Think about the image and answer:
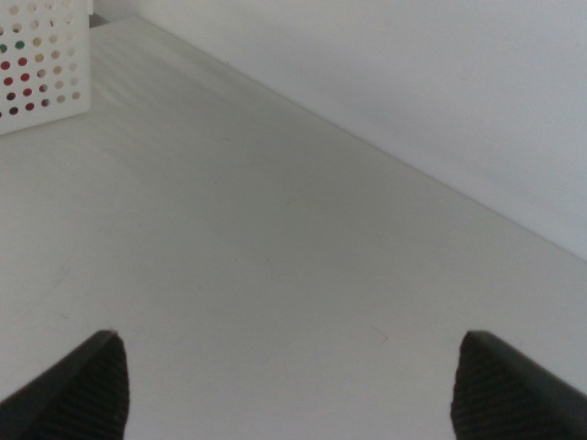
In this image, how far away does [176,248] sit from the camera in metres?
0.46

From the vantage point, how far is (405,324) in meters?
0.43

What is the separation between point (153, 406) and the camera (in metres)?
0.35

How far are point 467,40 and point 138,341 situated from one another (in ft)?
1.24

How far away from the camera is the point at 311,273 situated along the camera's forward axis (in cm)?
46.0

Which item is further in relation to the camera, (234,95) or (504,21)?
(234,95)

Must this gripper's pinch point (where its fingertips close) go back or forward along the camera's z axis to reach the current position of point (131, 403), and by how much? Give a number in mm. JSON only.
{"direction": "forward", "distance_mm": 233}

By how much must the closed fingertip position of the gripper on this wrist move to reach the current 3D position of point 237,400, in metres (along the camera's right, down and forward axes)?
(-0.037, 0.088, 0.246)

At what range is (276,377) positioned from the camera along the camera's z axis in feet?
1.26

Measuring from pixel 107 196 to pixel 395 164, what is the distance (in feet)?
0.98

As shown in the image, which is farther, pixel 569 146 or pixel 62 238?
pixel 569 146

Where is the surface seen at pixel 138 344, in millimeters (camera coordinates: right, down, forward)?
(-109, 87, 384)

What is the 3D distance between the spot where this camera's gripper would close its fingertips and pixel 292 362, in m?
0.28

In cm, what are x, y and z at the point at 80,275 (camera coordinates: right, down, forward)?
(-16.5, 4.3, 42.0)

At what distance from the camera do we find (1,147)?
519mm

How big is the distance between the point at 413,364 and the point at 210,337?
14.8cm

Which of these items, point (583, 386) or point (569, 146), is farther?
point (569, 146)

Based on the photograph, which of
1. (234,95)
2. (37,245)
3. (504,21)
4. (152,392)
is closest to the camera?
(152,392)

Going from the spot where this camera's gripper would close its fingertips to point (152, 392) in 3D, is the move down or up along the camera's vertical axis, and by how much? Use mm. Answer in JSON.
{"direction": "down", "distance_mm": 82}

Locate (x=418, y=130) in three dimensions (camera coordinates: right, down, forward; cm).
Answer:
(12.8, -9.2, 57.7)

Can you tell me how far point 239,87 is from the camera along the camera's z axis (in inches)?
26.56

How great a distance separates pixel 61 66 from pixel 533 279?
471mm

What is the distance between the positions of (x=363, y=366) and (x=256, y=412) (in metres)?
0.09

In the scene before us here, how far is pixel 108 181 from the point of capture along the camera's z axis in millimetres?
507

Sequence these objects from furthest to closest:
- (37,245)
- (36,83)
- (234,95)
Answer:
(234,95), (36,83), (37,245)

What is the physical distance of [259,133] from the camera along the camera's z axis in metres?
0.60

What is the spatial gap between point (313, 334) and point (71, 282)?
0.615 feet
